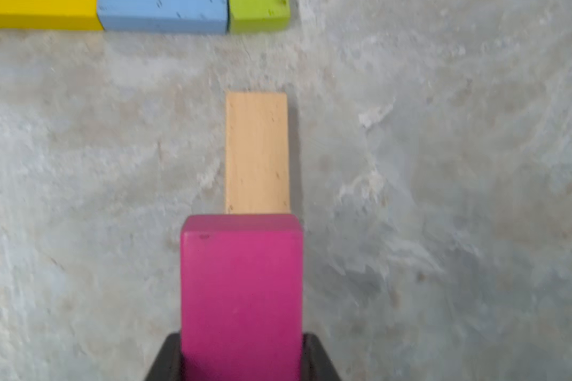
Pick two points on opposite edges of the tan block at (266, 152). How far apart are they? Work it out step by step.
Physical span ≈ 3.0 cm
Endpoints: (225, 152), (289, 152)
Span in pixels = 289 - 225 = 64 px
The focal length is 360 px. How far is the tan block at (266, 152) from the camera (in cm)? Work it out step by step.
Distance from the camera = focal length · physical span / span in pixels = 360 · 3.0 / 64 = 16.9 cm
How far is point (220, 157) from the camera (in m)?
0.181
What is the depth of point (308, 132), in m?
0.190
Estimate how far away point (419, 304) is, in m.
0.185
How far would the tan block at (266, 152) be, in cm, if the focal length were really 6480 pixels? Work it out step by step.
Distance from the camera = focal length · physical span / span in pixels = 6480 · 3.0 / 64 = 303.8 cm
